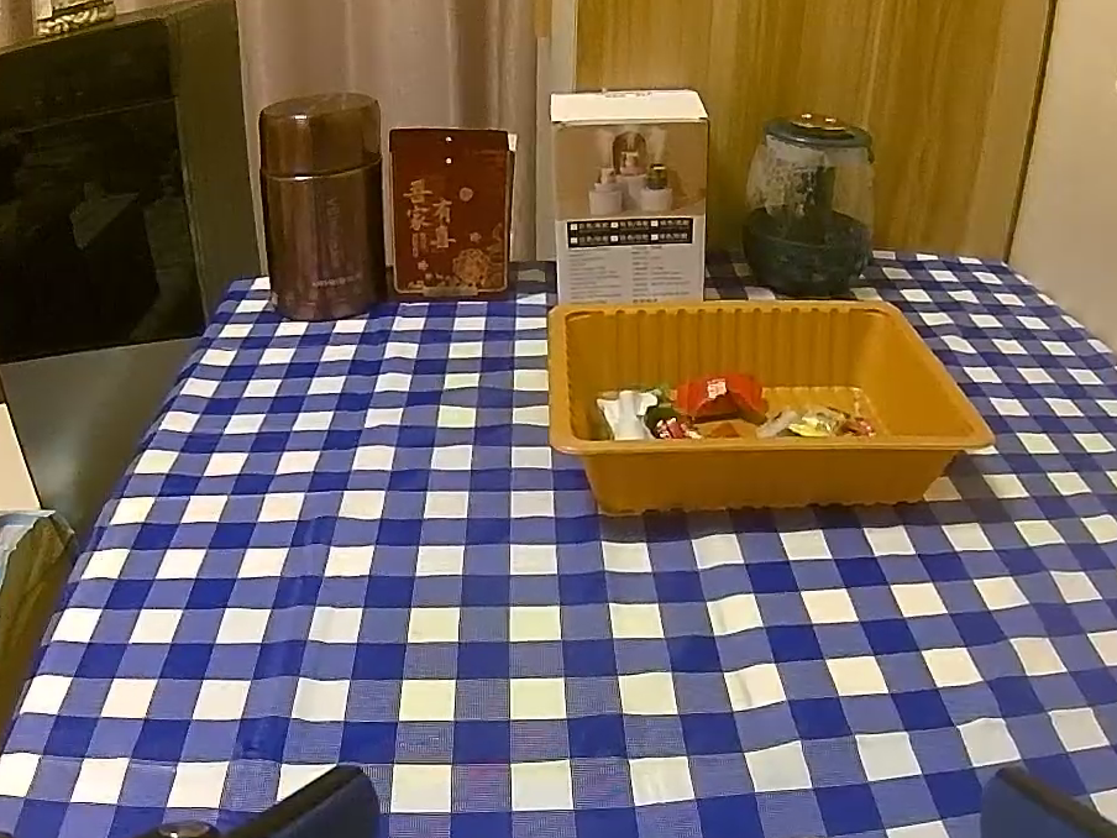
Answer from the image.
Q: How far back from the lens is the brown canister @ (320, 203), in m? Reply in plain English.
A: The brown canister @ (320, 203) has a depth from the camera of 0.715 m.
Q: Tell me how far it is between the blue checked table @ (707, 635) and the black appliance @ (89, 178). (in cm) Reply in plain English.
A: In the real scene, the blue checked table @ (707, 635) and the black appliance @ (89, 178) are separated by 85.8 cm, point to point.
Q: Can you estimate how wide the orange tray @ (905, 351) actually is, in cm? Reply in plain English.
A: To fit around the orange tray @ (905, 351), the fingers should spread 27.3 cm.
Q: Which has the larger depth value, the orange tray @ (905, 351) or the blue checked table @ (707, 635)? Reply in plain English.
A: Between the orange tray @ (905, 351) and the blue checked table @ (707, 635), the more distant from the lens is the orange tray.
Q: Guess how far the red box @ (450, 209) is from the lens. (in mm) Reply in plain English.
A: The red box @ (450, 209) has a depth from the camera of 762 mm.
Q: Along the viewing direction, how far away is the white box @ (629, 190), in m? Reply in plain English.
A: From where the picture was taken, the white box @ (629, 190) is about 0.750 m away.
